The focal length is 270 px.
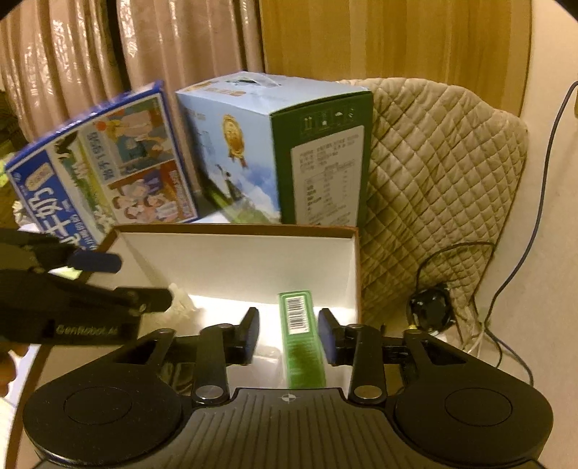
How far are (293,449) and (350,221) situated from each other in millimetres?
309

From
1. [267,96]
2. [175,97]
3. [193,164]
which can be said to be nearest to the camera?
[267,96]

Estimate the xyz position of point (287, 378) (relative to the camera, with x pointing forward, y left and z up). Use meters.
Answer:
(0.190, 0.000, -0.098)

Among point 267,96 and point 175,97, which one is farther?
point 175,97

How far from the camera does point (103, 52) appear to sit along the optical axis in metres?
0.818

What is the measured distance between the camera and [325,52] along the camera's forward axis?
1.069 feet

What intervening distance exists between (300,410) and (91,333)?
114 mm

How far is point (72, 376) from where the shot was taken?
50mm

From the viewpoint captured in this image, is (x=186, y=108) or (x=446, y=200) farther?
(x=446, y=200)

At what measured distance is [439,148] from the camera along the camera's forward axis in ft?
1.223

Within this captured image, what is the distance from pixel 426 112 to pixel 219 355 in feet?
1.415

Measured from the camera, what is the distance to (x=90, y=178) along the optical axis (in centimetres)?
30.3

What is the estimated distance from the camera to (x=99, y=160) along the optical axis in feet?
0.964

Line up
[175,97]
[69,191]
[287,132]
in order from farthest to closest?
1. [175,97]
2. [69,191]
3. [287,132]

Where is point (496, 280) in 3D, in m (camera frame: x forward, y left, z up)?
(0.503, -0.499, -0.073)

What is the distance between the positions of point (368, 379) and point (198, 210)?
41.8 centimetres

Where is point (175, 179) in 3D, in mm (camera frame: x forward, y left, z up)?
(367, 163, 103)

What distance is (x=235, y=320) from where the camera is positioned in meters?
0.293

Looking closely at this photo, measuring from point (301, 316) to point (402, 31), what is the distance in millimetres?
432

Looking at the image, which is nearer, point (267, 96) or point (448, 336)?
point (267, 96)

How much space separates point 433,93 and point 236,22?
3.137 feet

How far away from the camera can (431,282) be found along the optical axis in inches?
22.21

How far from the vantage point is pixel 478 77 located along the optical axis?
1.033 ft
